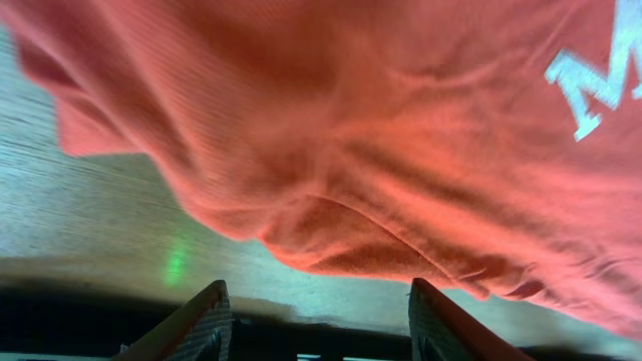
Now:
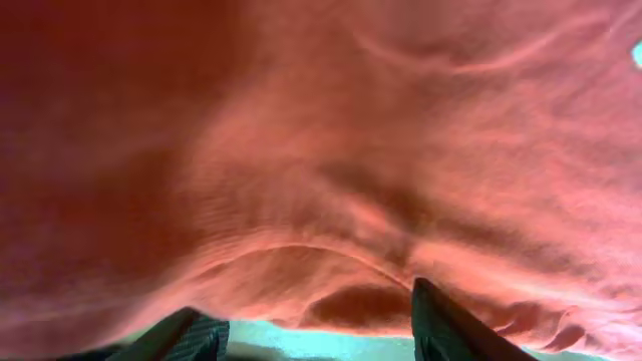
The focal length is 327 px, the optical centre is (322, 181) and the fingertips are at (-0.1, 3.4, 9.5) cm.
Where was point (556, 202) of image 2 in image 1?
[509, 172]
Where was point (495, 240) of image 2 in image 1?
[467, 200]
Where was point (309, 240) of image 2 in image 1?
[337, 197]
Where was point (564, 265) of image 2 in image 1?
[518, 222]
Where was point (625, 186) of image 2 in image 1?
[555, 161]
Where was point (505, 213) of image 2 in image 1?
[473, 179]
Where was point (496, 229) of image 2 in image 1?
[467, 191]
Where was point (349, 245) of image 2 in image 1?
[365, 205]
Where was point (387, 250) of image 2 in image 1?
[391, 210]
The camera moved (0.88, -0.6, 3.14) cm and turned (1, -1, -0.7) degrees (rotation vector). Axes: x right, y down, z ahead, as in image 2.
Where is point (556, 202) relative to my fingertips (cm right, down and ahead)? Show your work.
In image 1: (509, 172)
Lens distortion: small
Without the rotation = (509, 172) rotated by (-1, 1, 0.7) degrees = (517, 180)
Disparity in x = 517 - 556 = -39 px
Pixels from centre = 517 - 322 = 195 px
Depth = (focal length · move right - pixels from centre · move ahead) / disparity = (327 · 0.88 - 195 · 3.14) / (-39) = (287.76 - 612.3) / (-39) = -324.54 / (-39) = 8.3 cm
Right of the camera = (x - centre x) · depth / focal length = (556 - 322) · 8.3 / 327 = 5.9 cm
Down from the camera = (y - centre y) · depth / focal length = (202 - 181) · 8.3 / 327 = 0.5 cm
Offset = (right, down, depth) - fingertips = (5.9, 0.5, 8.3) - (-0.1, 3.4, 9.5) = (6.0, -2.9, -1.2) cm
Would closing now pinch that exact spot? no
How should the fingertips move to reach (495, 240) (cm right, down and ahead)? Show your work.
In image 1: (467, 200)
Lens distortion: small
Without the rotation = (467, 200) rotated by (-1, 1, 0.7) degrees = (474, 208)
Disparity in y = 208 - 240 = -32 px
Pixels from centre = 208 - 181 = 27 px
Depth = (focal length · move down - pixels from centre · move ahead) / disparity = (327 · (-0.6) - 27 · 3.14) / (-32) = (-196.2 - 84.78) / (-32) = -280.98 / (-32) = 8.8 cm
Right of the camera = (x - centre x) · depth / focal length = (495 - 322) · 8.8 / 327 = 4.7 cm
Down from the camera = (y - centre y) · depth / focal length = (240 - 181) · 8.8 / 327 = 1.6 cm
Offset = (right, down, depth) - fingertips = (4.7, 1.6, 8.8) - (-0.1, 3.4, 9.5) = (4.8, -1.8, -0.7) cm
Would closing now pinch that exact spot? no
